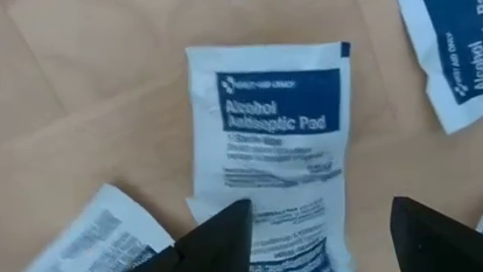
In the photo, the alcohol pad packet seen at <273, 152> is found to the left of the gripper.
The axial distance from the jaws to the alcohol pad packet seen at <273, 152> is 0.011 meters.
